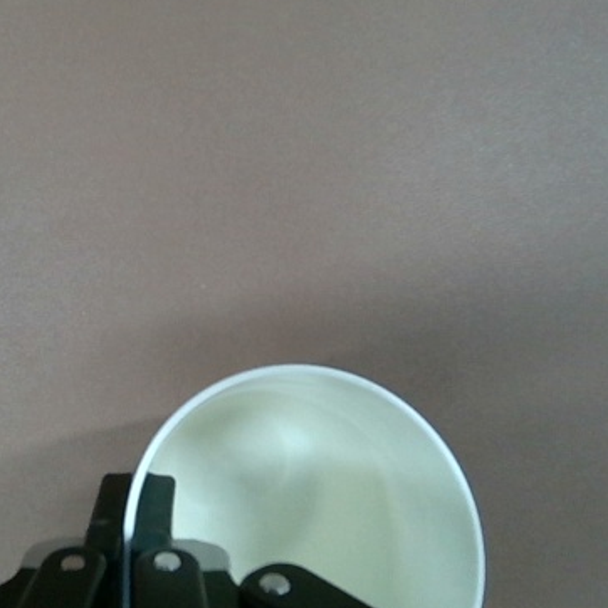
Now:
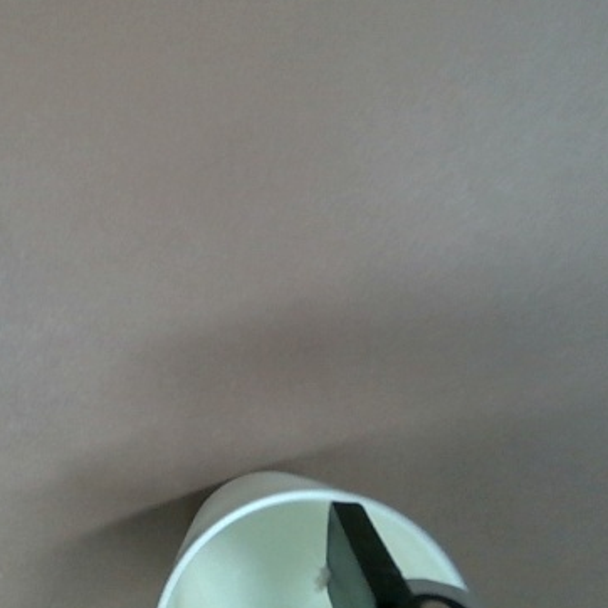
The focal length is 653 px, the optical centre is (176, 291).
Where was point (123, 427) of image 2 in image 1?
[88, 325]
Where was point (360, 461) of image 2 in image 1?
hidden
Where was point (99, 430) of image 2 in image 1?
[64, 327]
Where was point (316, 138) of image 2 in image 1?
[302, 47]
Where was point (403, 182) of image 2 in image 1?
[387, 97]
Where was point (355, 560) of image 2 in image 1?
on the gripper
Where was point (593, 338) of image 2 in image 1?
[566, 266]
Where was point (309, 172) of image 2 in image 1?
[293, 81]
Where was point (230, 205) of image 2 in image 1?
[211, 109]
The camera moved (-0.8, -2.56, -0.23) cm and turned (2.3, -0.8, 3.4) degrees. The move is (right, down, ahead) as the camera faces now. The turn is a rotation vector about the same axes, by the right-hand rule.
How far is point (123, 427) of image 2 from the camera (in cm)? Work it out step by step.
Match in image 1: (88, 325)
Lens distortion: small
Without the rotation = (88, 325) rotated by (-2.3, 0.8, -3.4) degrees = (100, 356)
Parallax in y = 356 - 427 = -71 px
Pixels from centre = 356 - 291 = 65 px
Depth = (focal length × move down - pixels from centre × move ahead) / parallax = (653 × (-2.56) - 65 × (-0.23)) / (-71) = (-1671.68 - (-14.95)) / (-71) = -1656.73 / (-71) = 23.3 cm
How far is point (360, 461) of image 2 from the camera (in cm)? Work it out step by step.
Match in image 1: hidden, so can't triangulate
Depth ≈ 23.3 cm
